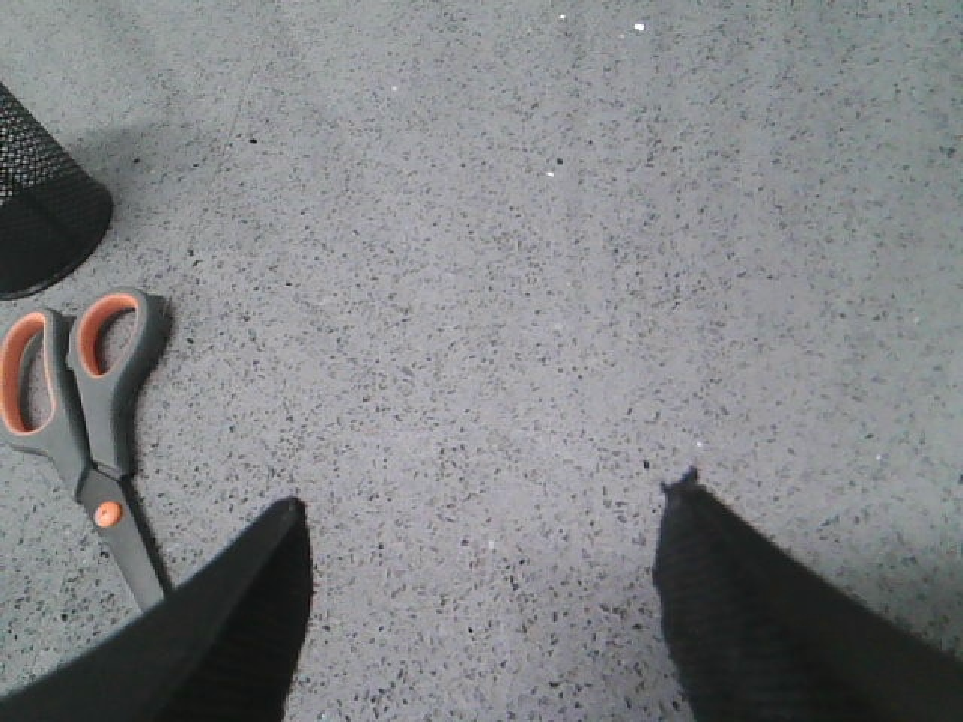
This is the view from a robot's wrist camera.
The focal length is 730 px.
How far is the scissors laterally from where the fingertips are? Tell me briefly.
Probably 16.4 cm to the left.
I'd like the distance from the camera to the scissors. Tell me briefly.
It's about 30.6 cm away.
